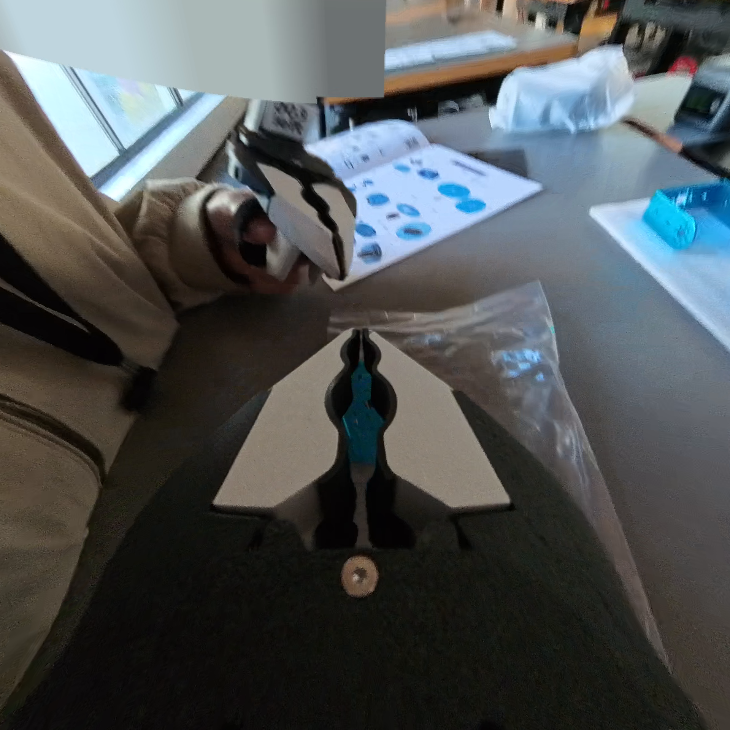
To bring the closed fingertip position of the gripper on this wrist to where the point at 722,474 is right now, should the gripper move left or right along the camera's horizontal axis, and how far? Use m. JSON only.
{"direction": "right", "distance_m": 0.194}

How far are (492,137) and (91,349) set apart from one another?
58.7 cm

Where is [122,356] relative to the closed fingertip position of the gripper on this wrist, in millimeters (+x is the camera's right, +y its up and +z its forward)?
(-182, -9, 78)

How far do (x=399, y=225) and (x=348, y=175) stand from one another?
16.2 cm

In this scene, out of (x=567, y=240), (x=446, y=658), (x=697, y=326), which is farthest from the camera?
(x=567, y=240)

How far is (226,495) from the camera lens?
2.59 inches

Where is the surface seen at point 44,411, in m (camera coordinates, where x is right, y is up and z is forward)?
(-0.190, -0.028, 0.182)

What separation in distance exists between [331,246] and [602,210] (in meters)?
0.314

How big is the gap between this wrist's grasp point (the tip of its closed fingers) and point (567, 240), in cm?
27.3

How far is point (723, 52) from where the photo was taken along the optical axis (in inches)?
93.22

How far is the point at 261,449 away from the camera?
0.077 metres

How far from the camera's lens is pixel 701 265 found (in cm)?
25.2

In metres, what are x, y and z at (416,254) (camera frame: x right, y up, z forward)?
(0.055, 0.117, 0.325)

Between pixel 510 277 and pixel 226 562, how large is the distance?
0.990 feet

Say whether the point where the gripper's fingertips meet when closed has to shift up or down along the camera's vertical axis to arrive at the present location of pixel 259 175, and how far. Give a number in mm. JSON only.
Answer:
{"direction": "up", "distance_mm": 103}

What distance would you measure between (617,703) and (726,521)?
0.627ft

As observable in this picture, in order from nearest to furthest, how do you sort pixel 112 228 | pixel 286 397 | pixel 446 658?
1. pixel 446 658
2. pixel 286 397
3. pixel 112 228

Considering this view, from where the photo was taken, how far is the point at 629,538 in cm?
15.4

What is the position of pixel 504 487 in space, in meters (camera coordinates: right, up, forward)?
(0.031, -0.027, 0.067)

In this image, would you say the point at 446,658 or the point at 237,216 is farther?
the point at 237,216

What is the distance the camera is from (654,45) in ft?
9.714

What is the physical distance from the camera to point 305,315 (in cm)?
29.3

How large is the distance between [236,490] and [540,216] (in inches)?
15.52

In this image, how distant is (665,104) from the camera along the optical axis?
0.463m

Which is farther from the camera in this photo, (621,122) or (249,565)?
(621,122)

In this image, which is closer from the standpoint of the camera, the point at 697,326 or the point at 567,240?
the point at 697,326

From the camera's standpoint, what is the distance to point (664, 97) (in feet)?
1.578
